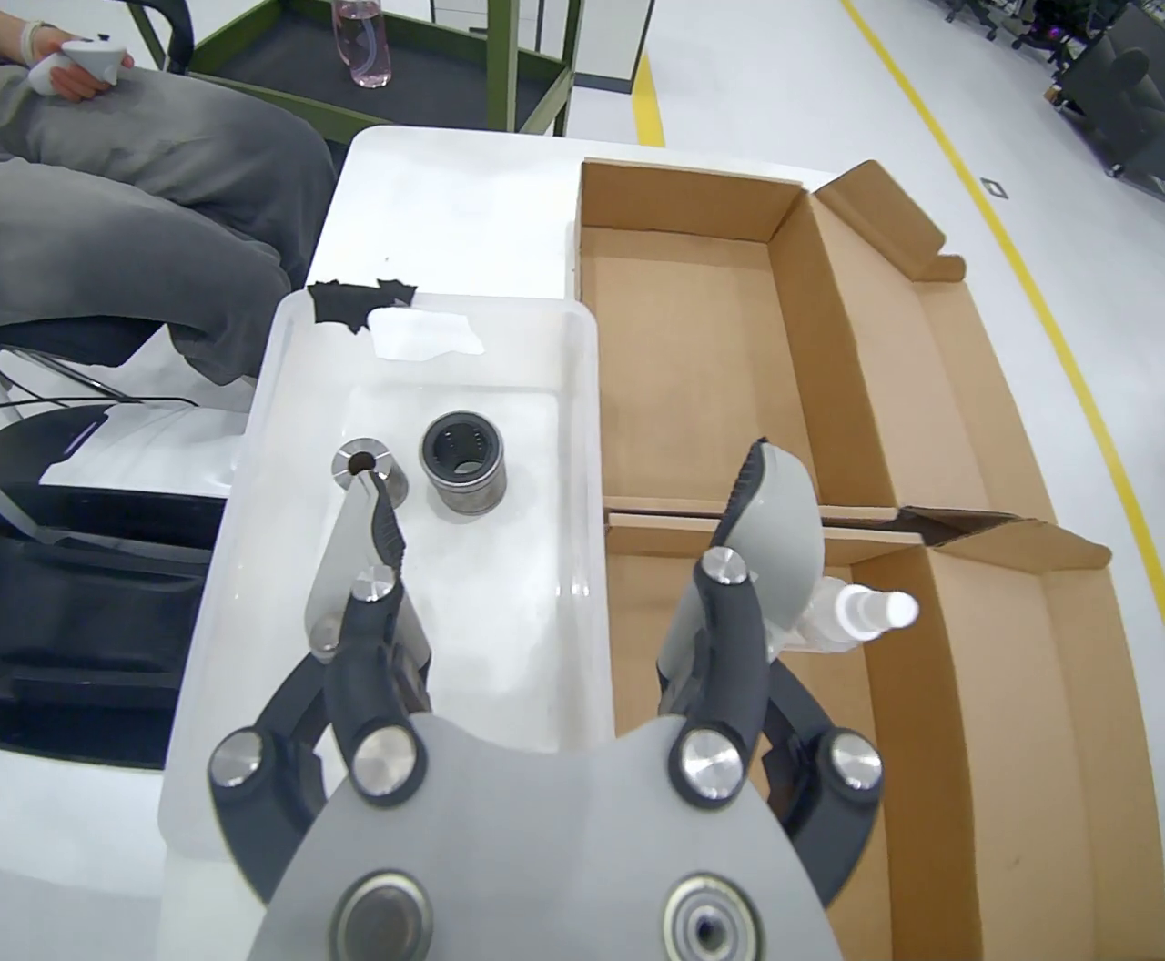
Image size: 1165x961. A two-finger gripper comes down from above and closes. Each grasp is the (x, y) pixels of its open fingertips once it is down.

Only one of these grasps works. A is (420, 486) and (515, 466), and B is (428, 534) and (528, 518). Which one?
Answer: A

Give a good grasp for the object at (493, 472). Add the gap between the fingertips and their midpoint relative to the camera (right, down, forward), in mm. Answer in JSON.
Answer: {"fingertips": [[412, 480], [517, 450]], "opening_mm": 72, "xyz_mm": [-71, 1, 294]}

